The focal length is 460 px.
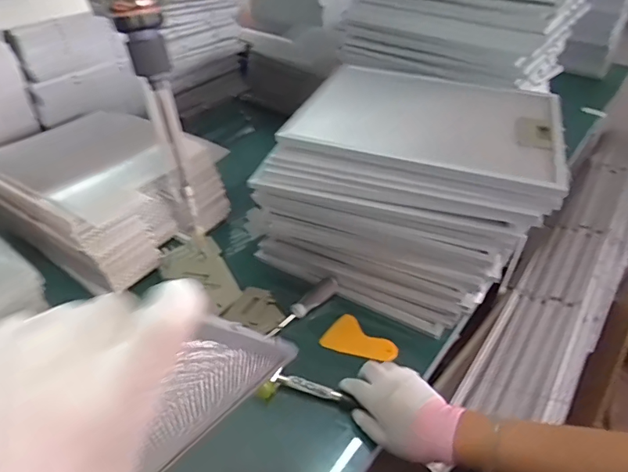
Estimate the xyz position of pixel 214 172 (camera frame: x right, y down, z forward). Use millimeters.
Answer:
(-185, -118, 857)

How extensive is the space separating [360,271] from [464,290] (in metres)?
0.159

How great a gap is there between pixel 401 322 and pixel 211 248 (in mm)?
338

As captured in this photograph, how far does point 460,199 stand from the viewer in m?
0.548

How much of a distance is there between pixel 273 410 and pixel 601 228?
2.890ft

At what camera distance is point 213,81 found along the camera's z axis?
1303mm

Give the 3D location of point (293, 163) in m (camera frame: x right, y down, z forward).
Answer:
(-0.026, -0.094, 0.593)

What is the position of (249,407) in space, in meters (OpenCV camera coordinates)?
(-0.094, 0.250, 0.670)

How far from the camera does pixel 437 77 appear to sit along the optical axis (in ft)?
2.645

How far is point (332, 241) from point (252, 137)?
32.41 inches

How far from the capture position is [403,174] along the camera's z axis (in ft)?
1.829

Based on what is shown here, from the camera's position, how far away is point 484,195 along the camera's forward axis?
20.94 inches

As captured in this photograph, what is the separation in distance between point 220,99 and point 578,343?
1.085 meters

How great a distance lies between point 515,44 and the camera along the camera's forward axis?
690 millimetres

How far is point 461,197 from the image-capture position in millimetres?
547

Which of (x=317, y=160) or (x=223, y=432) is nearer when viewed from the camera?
(x=317, y=160)

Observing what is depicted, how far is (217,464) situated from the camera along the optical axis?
26.11 inches

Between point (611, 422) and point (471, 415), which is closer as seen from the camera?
point (471, 415)

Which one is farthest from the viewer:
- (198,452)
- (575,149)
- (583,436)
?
(575,149)

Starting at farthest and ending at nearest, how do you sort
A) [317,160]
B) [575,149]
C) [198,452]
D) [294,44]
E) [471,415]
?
[575,149] > [294,44] > [198,452] > [317,160] > [471,415]

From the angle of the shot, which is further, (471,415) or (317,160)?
(317,160)

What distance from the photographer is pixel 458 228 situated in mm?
568

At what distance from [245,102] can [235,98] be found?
33 mm
